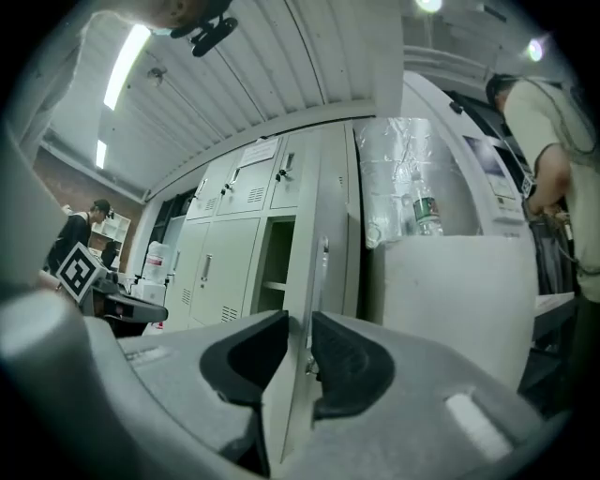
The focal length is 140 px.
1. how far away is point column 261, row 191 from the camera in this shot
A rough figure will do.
52cm
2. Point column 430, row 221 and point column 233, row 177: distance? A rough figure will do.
79cm
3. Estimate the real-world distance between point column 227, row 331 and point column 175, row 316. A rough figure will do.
77cm
